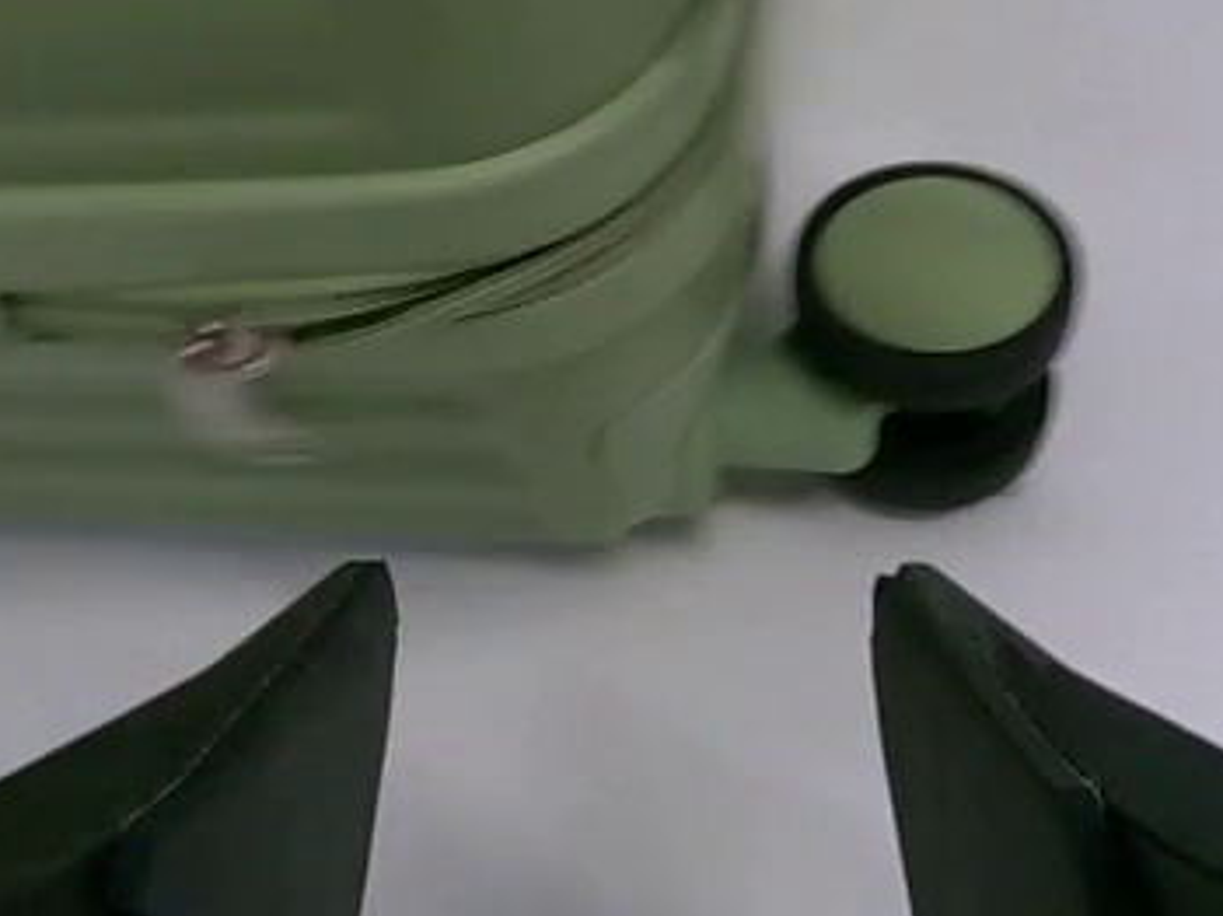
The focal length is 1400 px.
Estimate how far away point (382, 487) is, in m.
0.253
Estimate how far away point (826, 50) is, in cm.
35.6
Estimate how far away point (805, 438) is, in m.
0.261
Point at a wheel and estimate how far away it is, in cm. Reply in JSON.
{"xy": [931, 263], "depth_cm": 25.3}
